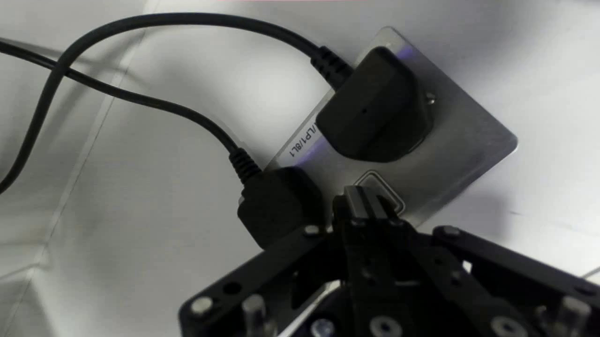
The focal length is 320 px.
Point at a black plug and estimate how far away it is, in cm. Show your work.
Location: (373, 120)
Edges: (336, 150), (416, 78)
Apparent size = √((416 - 336)² + (150 - 78)²) = 108 px
Physical size ≈ 4.8 cm
Distance from the camera = focal length · physical size / apparent size = 320 · 4.8 / 108 = 14.2 cm
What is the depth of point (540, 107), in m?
0.137
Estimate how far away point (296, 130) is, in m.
0.197
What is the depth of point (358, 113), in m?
0.149
